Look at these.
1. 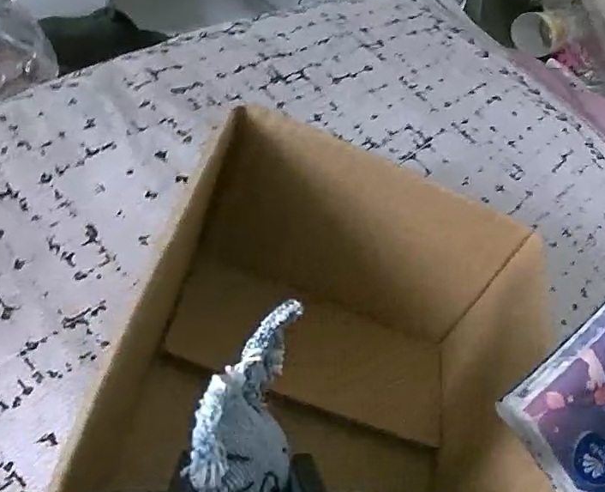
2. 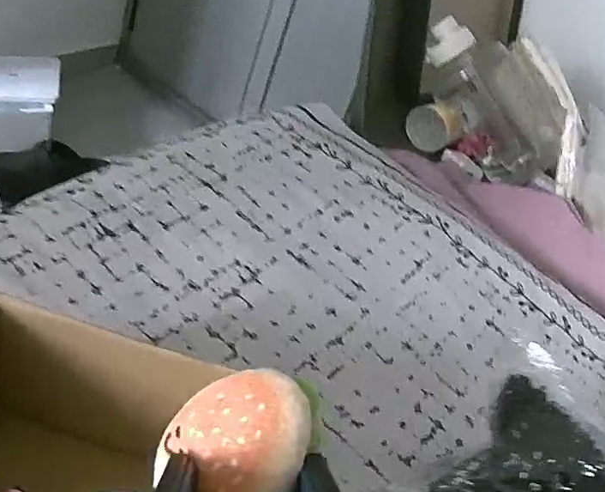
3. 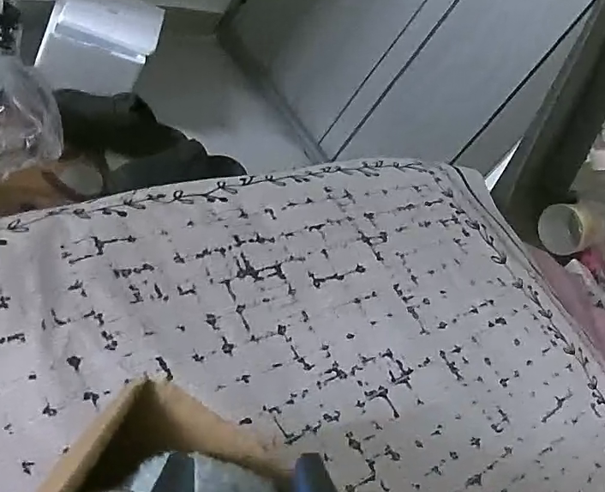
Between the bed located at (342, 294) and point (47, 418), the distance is 21.2 centimeters.
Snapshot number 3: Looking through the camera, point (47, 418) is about 26.6 centimeters away.
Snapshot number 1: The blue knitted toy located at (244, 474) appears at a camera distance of 12.9 centimeters.
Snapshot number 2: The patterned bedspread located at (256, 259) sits 51.0 centimeters from the camera.
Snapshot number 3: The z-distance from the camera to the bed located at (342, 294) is 41.7 centimeters.
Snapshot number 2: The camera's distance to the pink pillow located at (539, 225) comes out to 68.9 centimeters.
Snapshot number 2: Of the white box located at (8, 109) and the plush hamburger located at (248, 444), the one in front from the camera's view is the plush hamburger.
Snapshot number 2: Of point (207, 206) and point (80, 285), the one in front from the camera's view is point (80, 285).
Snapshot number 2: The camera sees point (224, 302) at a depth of 47.1 centimeters.
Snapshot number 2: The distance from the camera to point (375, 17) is 73.6 centimeters.
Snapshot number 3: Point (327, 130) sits 140.9 centimeters from the camera.
